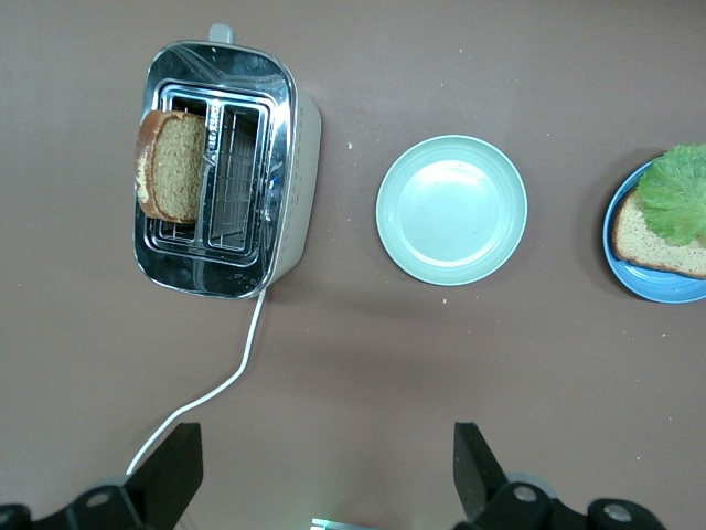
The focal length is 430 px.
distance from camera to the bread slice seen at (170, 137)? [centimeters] approximately 38.9 cm
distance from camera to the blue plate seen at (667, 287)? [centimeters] approximately 57.3 cm
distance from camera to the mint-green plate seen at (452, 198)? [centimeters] approximately 57.8 cm
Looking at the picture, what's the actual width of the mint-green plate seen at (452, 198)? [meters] approximately 0.197 m
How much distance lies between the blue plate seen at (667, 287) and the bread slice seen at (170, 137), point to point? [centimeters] approximately 63.6 cm
